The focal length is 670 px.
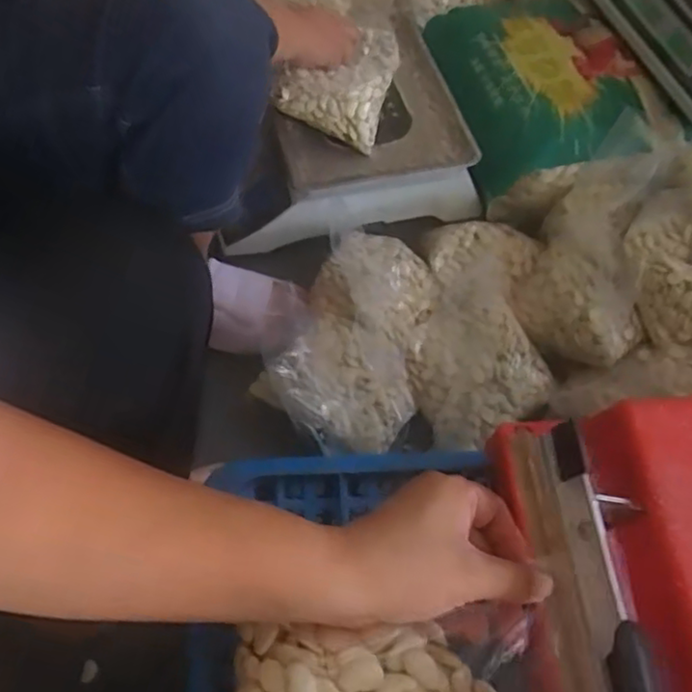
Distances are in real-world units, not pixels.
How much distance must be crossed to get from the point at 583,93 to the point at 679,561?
69.9 cm

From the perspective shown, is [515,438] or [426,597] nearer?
[426,597]

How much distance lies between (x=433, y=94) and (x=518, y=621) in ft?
2.338

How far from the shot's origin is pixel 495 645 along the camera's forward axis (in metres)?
0.347

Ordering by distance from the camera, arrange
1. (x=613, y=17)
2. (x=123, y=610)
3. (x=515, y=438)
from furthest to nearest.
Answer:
(x=613, y=17)
(x=515, y=438)
(x=123, y=610)

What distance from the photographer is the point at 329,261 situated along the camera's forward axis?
0.802 m

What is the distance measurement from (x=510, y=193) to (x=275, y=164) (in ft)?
0.989

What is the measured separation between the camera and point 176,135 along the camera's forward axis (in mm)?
501

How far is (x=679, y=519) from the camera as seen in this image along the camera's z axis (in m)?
0.346

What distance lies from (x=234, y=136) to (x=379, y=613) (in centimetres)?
39.9

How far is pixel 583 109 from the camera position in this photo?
848 mm

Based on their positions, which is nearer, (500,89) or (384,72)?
(384,72)

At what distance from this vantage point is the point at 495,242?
33.22 inches

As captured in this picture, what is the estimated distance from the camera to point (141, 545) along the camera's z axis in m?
0.295

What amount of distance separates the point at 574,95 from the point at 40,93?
2.191ft

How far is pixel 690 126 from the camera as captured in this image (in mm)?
844

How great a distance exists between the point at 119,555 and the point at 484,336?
0.545 m

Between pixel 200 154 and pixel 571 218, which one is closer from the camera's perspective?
pixel 200 154

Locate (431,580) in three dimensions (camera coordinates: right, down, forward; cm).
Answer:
(4.0, 11.0, 32.1)

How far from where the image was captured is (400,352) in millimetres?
779

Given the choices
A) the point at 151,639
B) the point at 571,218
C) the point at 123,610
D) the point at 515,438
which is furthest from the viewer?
the point at 571,218

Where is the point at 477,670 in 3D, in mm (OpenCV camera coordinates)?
(66, 165, 350)

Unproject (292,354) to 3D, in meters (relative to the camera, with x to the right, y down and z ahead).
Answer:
(-0.057, 0.008, 0.701)
